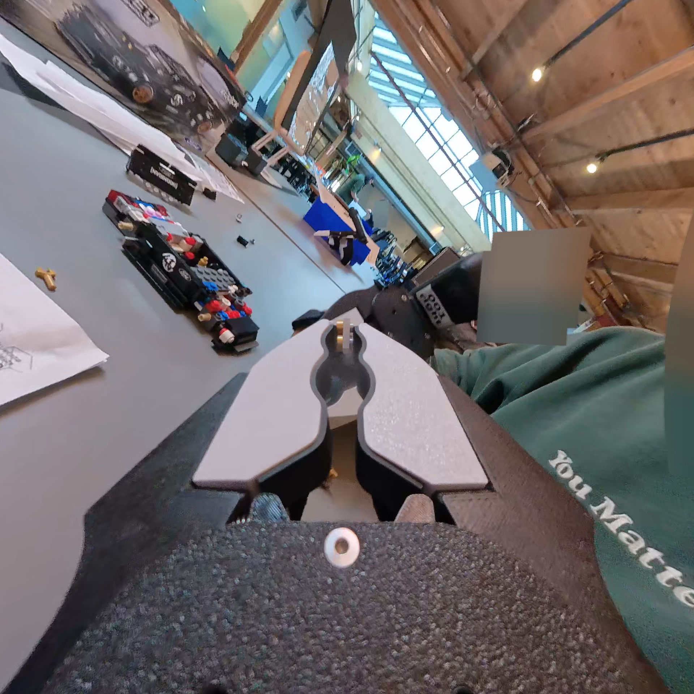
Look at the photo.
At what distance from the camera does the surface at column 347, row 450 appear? I'd estimate 268 mm.
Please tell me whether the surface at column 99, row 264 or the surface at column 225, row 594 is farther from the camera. The surface at column 99, row 264 sits farther back.
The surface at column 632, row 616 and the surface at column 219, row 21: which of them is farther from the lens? Looks like the surface at column 219, row 21.
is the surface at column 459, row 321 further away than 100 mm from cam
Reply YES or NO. YES
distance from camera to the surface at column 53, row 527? It's about 101 mm away.
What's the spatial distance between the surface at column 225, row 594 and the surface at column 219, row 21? Approximately 5918 mm.
